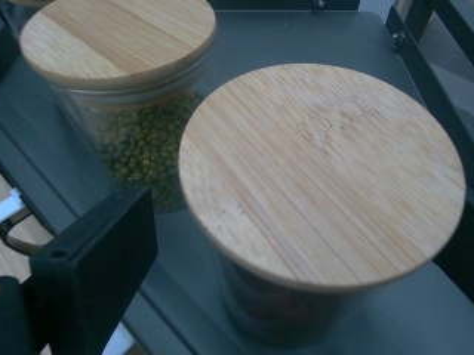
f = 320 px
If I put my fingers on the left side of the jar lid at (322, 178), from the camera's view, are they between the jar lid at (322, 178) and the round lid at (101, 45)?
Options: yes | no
yes
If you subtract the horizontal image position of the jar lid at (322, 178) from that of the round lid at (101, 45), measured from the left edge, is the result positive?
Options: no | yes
no
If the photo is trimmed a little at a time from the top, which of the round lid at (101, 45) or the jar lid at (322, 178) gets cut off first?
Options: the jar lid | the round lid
the round lid
